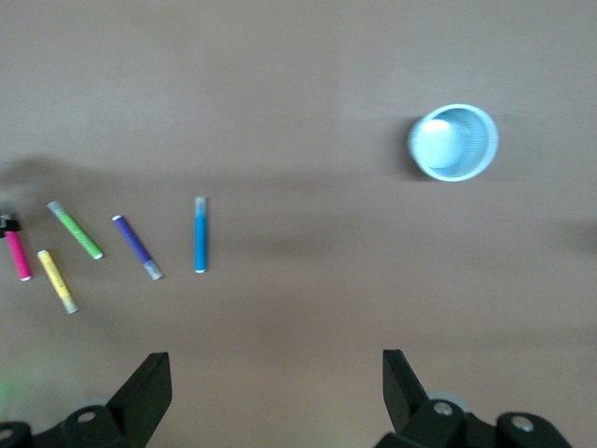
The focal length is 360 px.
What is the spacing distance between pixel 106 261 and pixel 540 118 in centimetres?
73.9

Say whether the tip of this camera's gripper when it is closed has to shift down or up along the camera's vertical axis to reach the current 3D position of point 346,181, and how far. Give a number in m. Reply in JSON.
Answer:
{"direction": "up", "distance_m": 0.126}

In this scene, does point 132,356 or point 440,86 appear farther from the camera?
point 132,356

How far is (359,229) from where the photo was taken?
0.56m

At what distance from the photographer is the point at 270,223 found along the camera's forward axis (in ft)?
1.93

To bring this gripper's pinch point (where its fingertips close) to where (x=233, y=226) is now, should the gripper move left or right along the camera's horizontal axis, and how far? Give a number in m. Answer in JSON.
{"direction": "left", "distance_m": 0.101}

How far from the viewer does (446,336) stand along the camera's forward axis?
0.57 meters

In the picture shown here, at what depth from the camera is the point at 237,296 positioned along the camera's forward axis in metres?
0.63

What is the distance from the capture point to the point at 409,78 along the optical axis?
0.50 m

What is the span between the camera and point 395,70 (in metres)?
0.50

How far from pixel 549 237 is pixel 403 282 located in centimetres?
21.5

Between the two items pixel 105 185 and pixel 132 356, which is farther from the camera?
pixel 132 356

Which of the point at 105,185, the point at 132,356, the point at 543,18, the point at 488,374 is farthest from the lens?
the point at 132,356

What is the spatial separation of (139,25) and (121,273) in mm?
423

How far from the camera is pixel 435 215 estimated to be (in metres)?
0.54

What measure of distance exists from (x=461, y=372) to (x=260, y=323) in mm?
343

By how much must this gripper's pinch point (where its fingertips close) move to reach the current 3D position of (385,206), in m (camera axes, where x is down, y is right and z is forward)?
(-0.088, 0.139, 0.382)

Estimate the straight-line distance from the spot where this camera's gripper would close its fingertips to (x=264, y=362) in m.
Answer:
0.53

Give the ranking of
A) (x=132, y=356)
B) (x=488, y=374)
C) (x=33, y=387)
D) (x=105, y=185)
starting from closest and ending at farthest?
(x=488, y=374) → (x=105, y=185) → (x=132, y=356) → (x=33, y=387)

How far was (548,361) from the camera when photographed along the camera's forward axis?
21.73 inches

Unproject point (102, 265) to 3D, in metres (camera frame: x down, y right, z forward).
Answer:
(0.075, -0.372, 0.671)

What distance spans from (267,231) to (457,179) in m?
0.30

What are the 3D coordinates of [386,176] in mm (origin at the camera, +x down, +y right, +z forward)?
(-72, 127, 536)

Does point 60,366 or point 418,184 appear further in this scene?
point 60,366

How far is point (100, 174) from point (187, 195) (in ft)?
0.55

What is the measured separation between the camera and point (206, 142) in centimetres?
57.7

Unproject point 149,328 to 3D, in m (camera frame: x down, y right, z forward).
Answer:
(0.195, -0.287, 0.684)
